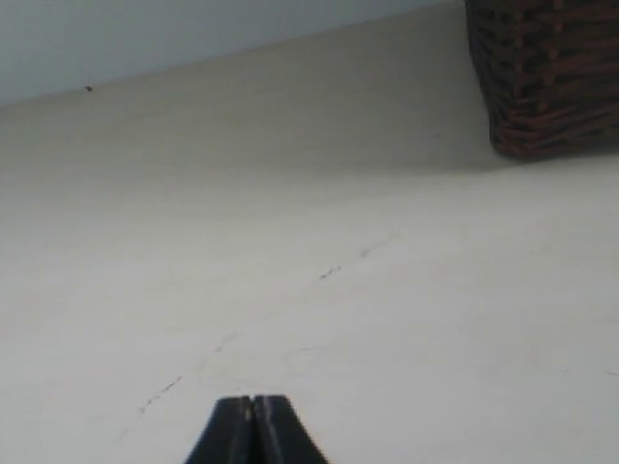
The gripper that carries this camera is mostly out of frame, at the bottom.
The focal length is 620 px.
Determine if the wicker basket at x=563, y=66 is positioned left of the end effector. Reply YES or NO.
NO

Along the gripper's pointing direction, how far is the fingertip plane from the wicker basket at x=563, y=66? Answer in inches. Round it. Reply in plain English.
The forward distance from the fingertips along the approach axis to the wicker basket at x=563, y=66 is 11 in.

